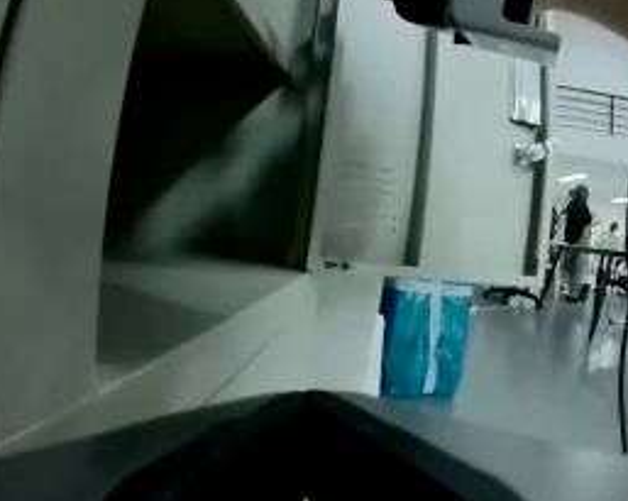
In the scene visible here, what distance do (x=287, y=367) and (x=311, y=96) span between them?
0.234m

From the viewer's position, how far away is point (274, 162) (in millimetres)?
366

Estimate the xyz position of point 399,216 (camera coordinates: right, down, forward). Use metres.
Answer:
(0.080, -0.031, 0.339)

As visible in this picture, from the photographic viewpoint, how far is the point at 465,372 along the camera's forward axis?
1.878 meters

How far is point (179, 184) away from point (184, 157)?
0.100ft

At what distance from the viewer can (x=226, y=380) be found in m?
0.156

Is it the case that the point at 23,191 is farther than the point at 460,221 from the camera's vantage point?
No

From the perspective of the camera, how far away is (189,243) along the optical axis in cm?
39.1

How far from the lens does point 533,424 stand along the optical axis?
137.0 cm

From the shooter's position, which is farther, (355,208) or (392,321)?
(392,321)

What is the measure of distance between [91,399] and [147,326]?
57mm

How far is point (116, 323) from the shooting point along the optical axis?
0.415 feet

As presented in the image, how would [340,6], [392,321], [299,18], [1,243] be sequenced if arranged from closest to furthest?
[1,243] < [340,6] < [299,18] < [392,321]

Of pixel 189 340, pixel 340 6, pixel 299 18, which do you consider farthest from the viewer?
pixel 299 18

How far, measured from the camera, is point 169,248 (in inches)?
15.56

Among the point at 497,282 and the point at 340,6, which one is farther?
the point at 497,282

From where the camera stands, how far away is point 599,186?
481.9 cm

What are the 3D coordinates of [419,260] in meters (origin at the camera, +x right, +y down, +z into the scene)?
(0.097, 0.010, 0.336)

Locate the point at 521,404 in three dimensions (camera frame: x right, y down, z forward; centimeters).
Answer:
(96.2, 72.8, 155.3)

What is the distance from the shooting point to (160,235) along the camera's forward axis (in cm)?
39.8

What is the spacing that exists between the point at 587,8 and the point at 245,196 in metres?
0.324

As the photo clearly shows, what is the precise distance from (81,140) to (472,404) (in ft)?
5.830

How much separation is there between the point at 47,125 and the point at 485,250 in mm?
377
